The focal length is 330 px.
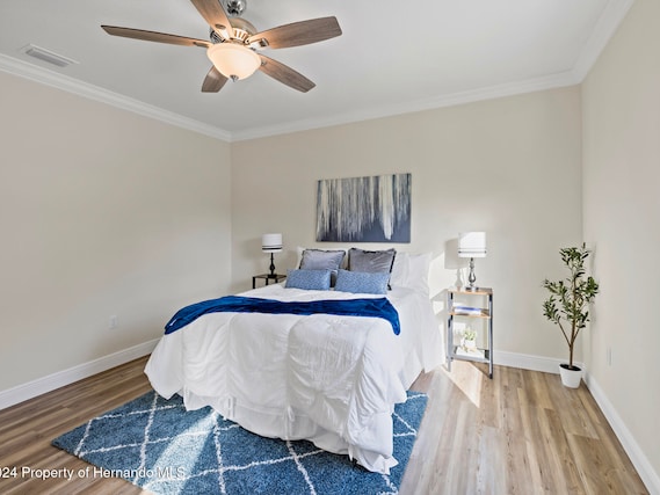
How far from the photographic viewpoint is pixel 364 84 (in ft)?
10.3

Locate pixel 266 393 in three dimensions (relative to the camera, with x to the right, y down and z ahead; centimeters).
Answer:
(-41, 95, 215)

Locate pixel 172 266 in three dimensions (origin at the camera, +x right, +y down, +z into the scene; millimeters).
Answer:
(-1913, 226, 4095)

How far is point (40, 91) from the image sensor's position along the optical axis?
2.94 m

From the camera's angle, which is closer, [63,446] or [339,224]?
[63,446]

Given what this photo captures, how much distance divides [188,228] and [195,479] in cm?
309

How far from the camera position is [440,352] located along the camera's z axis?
3.18 metres

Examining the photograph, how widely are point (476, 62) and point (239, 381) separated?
3.13m

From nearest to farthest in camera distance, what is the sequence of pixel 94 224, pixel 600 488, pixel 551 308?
pixel 600 488
pixel 551 308
pixel 94 224

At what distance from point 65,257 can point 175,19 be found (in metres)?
2.31

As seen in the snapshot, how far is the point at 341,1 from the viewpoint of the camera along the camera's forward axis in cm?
201

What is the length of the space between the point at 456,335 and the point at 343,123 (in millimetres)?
2782

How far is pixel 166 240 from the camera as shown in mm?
4020

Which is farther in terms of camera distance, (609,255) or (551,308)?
(551,308)

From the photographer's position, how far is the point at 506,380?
2.88 m

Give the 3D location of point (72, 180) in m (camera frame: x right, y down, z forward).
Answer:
(-2.38, -0.63, 3.16)

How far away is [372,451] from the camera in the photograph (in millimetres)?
1779

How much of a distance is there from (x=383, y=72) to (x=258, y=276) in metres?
2.81

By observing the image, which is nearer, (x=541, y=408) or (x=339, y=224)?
(x=541, y=408)

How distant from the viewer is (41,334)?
9.73ft

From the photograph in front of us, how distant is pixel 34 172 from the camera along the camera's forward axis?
2914mm

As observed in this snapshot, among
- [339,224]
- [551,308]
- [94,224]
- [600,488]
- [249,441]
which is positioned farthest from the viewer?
[339,224]

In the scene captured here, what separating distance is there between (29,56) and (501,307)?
15.2 ft
